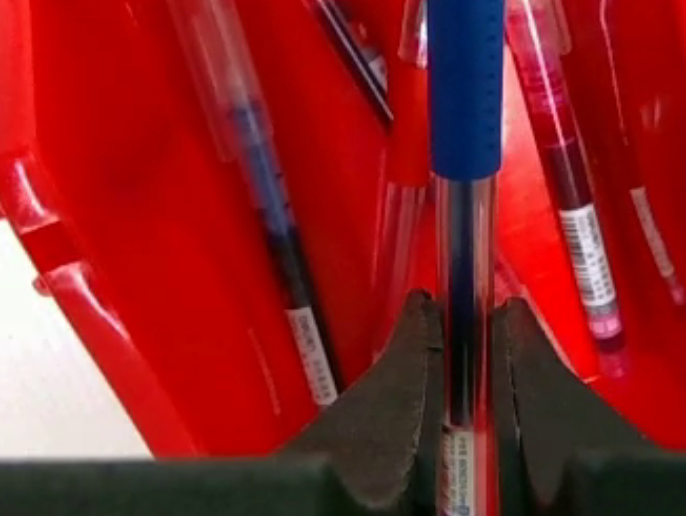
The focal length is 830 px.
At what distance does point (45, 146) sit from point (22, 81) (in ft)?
0.039

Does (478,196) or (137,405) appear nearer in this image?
(478,196)

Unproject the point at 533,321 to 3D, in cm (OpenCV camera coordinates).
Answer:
(3.0, 1.0, 13.0)

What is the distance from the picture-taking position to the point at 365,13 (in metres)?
0.192

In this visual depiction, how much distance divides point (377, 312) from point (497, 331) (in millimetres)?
94

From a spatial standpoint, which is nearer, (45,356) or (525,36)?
(525,36)

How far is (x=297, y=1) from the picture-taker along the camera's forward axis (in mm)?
192

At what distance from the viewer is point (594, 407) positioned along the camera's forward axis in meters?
0.093

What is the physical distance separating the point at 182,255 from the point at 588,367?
0.393ft

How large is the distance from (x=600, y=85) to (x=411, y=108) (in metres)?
0.047

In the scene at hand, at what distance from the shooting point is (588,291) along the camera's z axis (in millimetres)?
219

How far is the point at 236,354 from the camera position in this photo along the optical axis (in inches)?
7.46

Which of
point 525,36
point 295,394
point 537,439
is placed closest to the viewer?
point 537,439

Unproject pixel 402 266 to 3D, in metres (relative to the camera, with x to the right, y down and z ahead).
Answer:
(0.015, 0.002, 0.208)

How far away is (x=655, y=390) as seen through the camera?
8.53 inches

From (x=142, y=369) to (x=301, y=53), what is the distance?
8.7cm

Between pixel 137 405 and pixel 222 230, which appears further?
pixel 222 230

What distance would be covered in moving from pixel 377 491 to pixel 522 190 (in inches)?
5.98

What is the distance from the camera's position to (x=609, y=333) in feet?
0.732

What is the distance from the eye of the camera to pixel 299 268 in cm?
21.3

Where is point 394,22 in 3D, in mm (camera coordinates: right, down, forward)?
(12, -53, 185)

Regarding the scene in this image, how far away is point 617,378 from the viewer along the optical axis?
0.752ft

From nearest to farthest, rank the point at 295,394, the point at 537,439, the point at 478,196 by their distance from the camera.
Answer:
the point at 537,439 < the point at 478,196 < the point at 295,394
